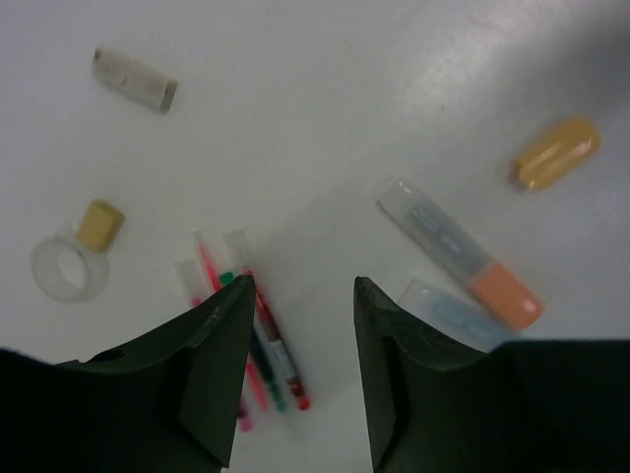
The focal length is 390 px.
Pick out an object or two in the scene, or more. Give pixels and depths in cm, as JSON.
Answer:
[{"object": "blue marker", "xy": [448, 312], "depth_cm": 24.2}, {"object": "orange marker", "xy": [463, 254], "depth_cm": 23.0}]

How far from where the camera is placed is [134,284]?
0.289m

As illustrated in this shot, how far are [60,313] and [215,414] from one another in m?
0.285

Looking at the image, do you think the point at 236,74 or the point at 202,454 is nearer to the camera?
the point at 202,454

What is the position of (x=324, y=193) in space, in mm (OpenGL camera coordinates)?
(4, 31, -246)

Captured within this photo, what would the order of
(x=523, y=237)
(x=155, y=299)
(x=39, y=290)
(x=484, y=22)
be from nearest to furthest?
1. (x=484, y=22)
2. (x=523, y=237)
3. (x=155, y=299)
4. (x=39, y=290)

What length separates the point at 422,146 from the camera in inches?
9.01

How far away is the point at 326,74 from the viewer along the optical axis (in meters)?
0.231

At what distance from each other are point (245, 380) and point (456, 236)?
0.595 ft

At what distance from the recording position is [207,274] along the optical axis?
0.275m

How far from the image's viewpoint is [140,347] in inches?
3.16

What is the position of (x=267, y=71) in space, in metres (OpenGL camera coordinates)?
(-0.031, 0.105, -0.237)

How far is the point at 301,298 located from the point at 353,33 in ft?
0.553

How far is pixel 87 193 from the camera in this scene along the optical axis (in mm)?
281

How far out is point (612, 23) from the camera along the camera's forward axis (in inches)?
7.79

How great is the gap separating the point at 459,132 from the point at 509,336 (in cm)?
12.8

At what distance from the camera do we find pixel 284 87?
9.33 inches

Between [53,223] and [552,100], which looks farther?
[53,223]
